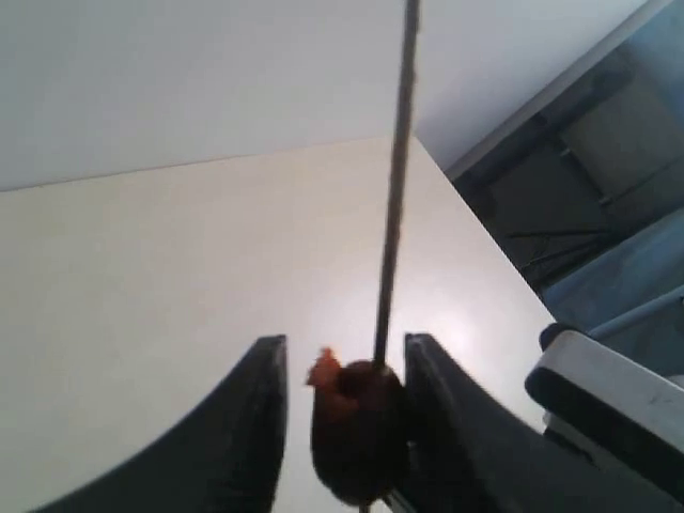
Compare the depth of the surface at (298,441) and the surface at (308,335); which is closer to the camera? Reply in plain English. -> The surface at (298,441) is nearer the lens.
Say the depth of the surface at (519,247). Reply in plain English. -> 2778mm, roughly.
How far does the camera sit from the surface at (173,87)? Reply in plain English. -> That's 426mm.
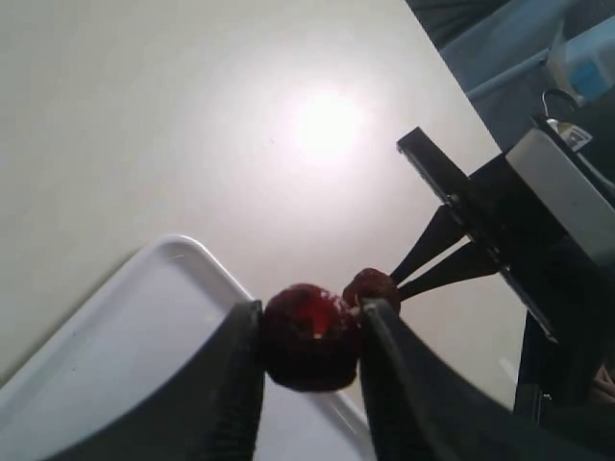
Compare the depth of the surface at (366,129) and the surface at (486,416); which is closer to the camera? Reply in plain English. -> The surface at (486,416) is nearer the lens.
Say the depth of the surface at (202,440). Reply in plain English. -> 63mm, roughly.
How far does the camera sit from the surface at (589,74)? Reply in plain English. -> That's 1576mm.
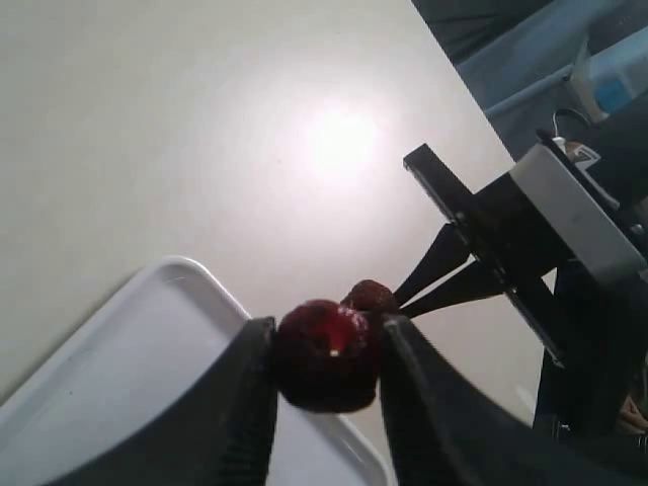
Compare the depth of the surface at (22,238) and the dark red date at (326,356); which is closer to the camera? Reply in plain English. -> The dark red date at (326,356) is nearer the lens.
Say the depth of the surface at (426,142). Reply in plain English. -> 658mm, roughly.
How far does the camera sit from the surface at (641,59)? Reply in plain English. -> That's 1563mm.
